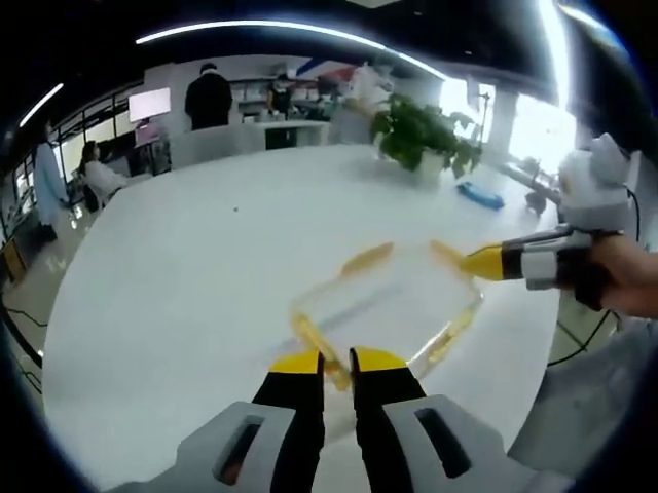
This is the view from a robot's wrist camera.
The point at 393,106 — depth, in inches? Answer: 22.1 in.
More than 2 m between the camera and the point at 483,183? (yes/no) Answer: No.
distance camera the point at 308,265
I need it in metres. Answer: 0.306 m.
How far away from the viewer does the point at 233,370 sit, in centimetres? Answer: 17.0 cm.
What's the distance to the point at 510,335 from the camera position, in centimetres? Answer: 20.5 cm.
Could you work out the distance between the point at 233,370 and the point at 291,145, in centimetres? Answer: 394.6 cm.
